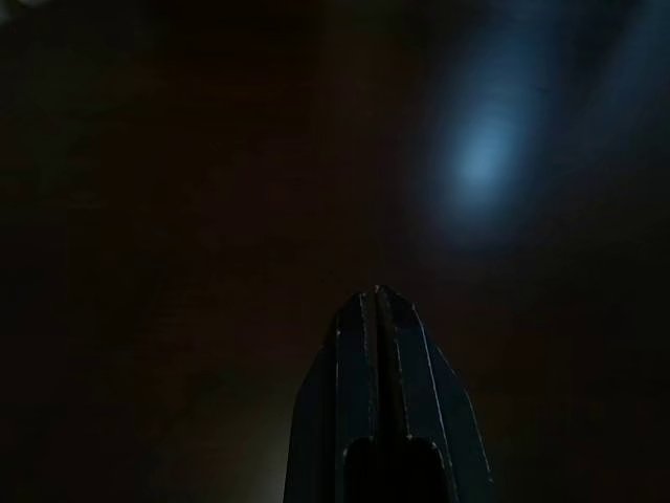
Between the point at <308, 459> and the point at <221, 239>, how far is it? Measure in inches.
5.9
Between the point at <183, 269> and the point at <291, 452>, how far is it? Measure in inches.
5.3
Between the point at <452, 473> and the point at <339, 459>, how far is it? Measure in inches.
0.6
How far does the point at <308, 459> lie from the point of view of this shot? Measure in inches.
2.6
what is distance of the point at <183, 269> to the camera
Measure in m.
0.189
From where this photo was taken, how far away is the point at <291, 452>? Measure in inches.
2.8
